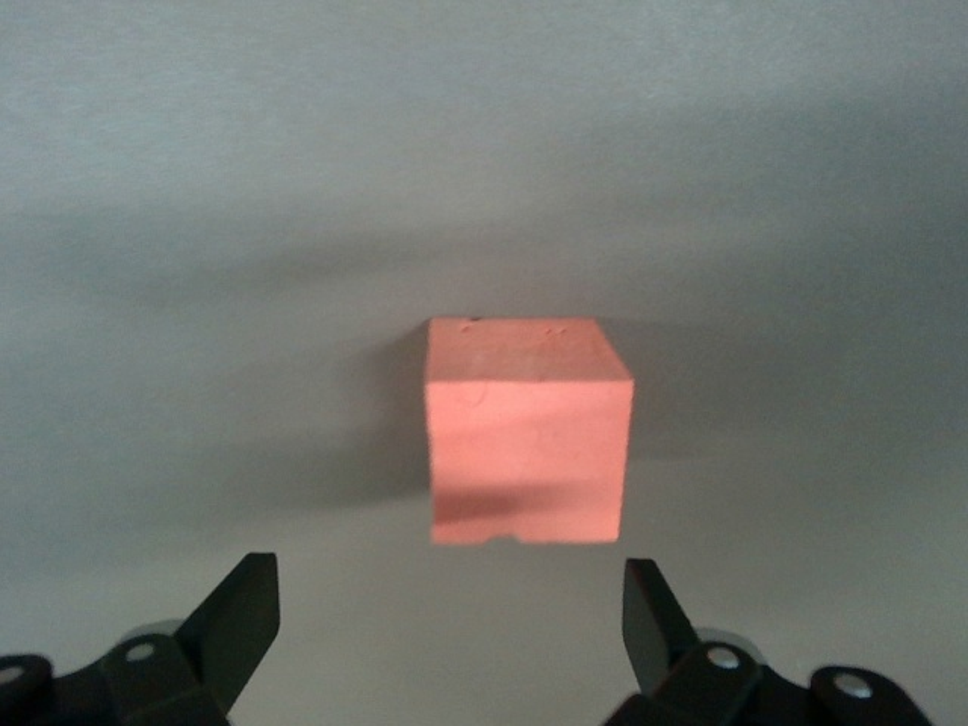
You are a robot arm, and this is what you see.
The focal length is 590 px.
How wide do my fingers need to spread to hold the orange block at pixel (530,397)? A rough figure will do.
It measures about 59 mm.

